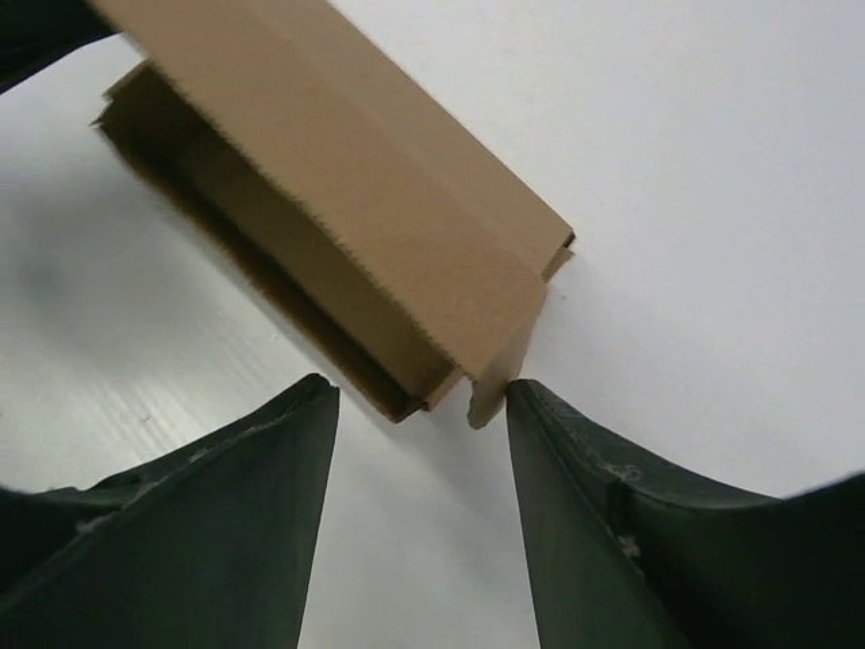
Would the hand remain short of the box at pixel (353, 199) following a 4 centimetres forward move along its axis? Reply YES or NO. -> NO
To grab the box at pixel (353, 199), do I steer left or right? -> left
